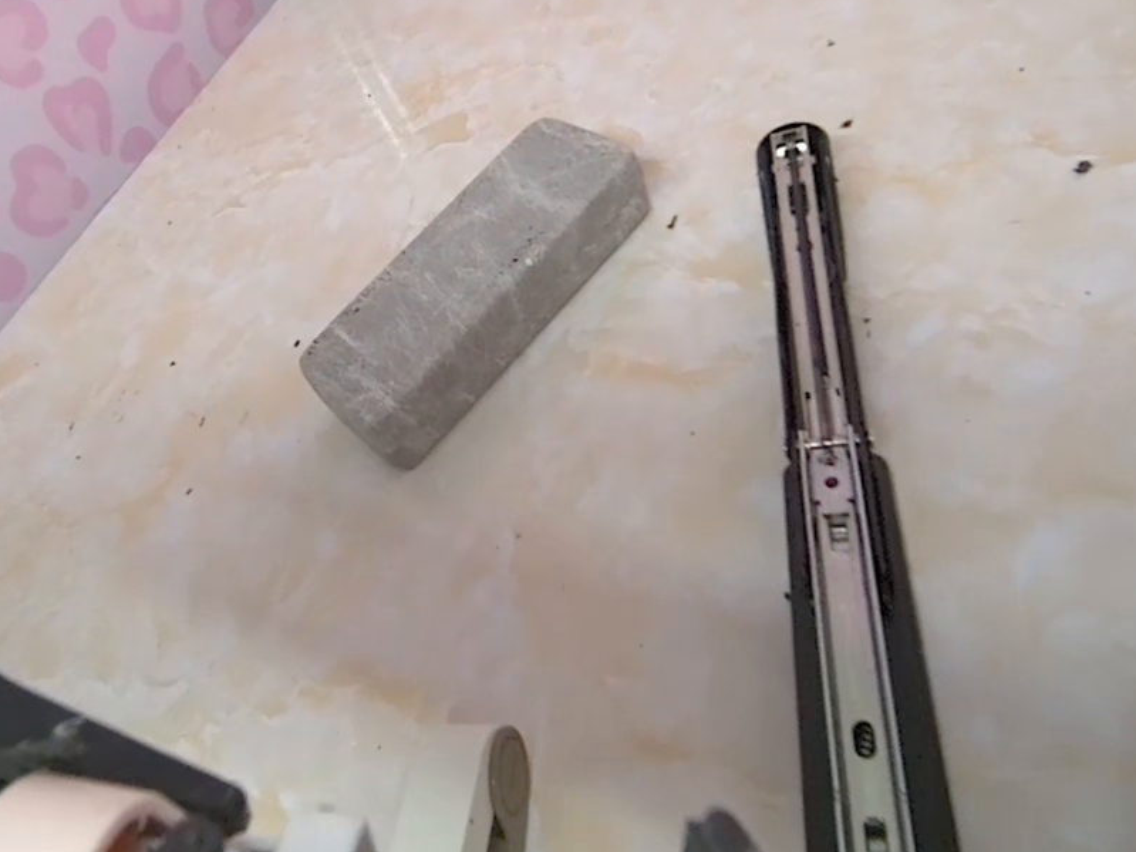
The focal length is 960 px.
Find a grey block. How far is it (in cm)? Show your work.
Pixel: (484, 276)
Opposite edges: (345, 423), (616, 144)
Size in the image = √((616 − 345)² + (423 − 144)²) = 389 px
Physical size ≈ 16.0 cm
Distance = focal length × physical size ÷ size in the image = 960 × 16.0 ÷ 389 = 39.5 cm
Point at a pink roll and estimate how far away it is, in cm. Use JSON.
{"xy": [57, 845], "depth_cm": 10.1}
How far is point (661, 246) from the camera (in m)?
0.41
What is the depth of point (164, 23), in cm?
78.8
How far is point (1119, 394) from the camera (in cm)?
28.8
